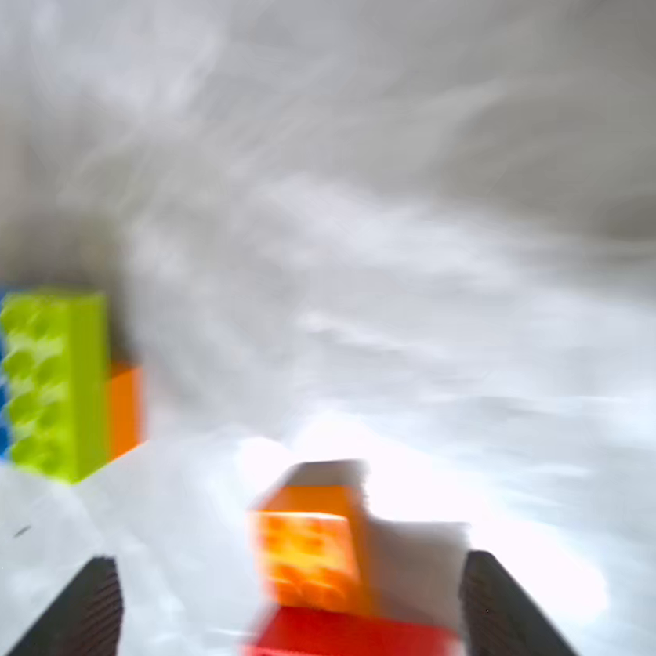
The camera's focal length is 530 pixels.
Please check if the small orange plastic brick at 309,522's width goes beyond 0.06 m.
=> no
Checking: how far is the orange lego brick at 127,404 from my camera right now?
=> approx. 0.216 m
